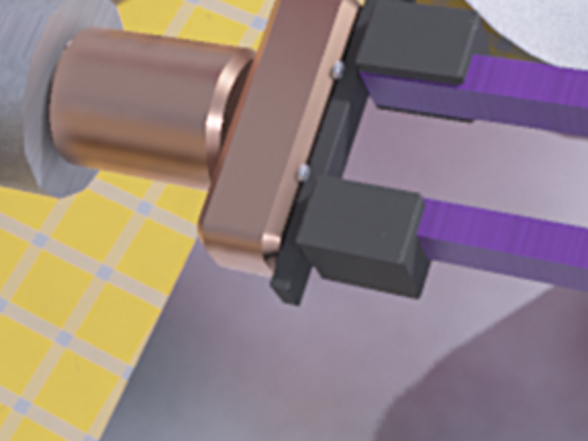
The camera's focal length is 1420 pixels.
The range from the camera to the point at (415, 96) is 434 millimetres.
Along the optical axis, the point at (43, 303) is offset behind the point at (60, 158) by 167 millimetres.
The distance separating the point at (439, 194) and the point at (415, 96) is roughly 203 millimetres.
In this image, the depth of the point at (525, 45) is roughly 633 millimetres.
